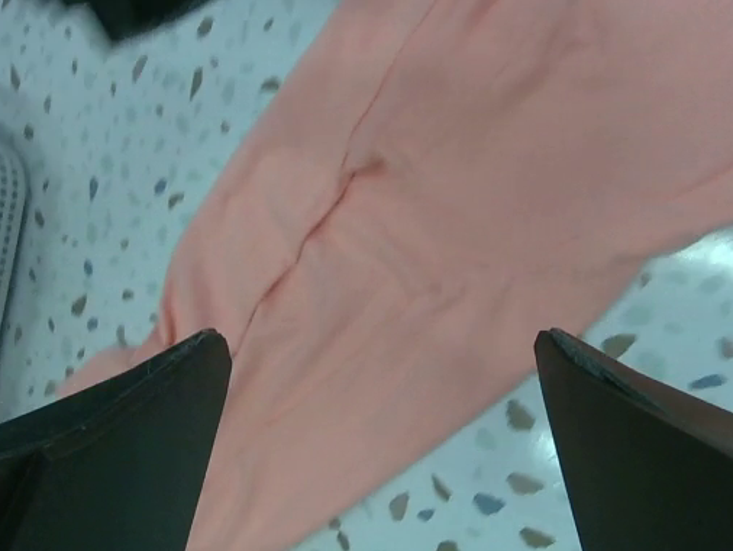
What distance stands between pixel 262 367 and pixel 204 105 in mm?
214

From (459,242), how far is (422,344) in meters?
0.068

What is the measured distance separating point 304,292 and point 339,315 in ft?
0.108

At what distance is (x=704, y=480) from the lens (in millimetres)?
70

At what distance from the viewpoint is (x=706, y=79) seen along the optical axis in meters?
0.284

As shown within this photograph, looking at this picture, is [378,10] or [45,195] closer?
[378,10]

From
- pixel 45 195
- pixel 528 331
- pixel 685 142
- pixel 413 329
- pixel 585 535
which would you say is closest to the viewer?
pixel 585 535

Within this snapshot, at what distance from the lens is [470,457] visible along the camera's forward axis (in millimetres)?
341

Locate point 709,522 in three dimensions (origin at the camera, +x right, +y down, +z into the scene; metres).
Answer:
(0.043, 0.031, 0.070)

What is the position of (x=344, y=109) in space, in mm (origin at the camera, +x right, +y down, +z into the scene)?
(-15, -114, 393)

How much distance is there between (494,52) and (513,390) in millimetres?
202

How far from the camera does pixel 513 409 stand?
0.329 meters

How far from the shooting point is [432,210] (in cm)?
35.8

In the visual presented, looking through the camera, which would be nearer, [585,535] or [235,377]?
[585,535]

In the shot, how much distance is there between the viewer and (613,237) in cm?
30.4

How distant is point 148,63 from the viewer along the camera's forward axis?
0.494 meters

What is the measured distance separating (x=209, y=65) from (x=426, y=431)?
0.328 meters

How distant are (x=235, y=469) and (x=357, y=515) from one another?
0.351 feet

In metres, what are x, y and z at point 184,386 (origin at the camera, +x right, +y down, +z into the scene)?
(-0.038, 0.023, 0.119)

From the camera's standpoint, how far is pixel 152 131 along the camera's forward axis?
0.488m

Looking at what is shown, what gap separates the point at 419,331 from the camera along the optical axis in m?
0.360

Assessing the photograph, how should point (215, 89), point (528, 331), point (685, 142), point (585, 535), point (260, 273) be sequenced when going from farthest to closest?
point (215, 89) > point (260, 273) > point (528, 331) > point (685, 142) > point (585, 535)

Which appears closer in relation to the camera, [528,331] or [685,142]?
[685,142]
